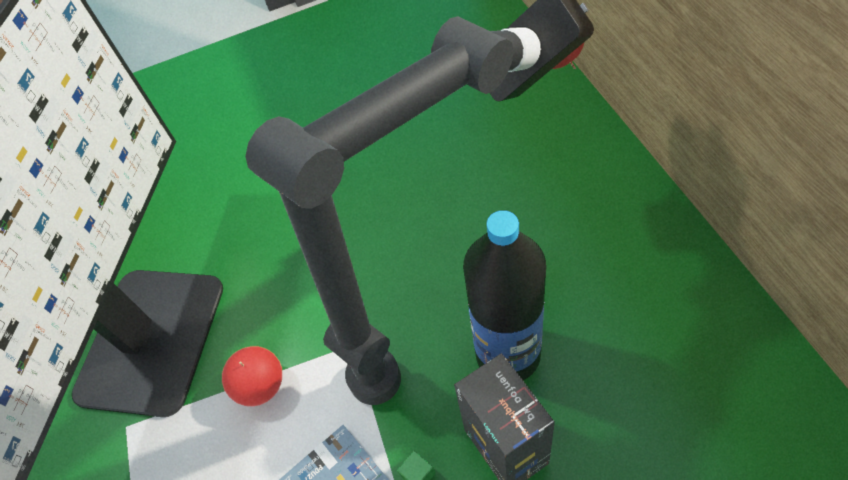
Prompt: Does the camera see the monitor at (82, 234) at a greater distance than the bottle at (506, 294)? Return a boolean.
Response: True

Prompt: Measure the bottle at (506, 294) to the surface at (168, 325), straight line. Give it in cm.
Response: 55.0 centimetres.

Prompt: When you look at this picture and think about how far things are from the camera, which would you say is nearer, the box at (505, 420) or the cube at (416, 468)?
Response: The box.

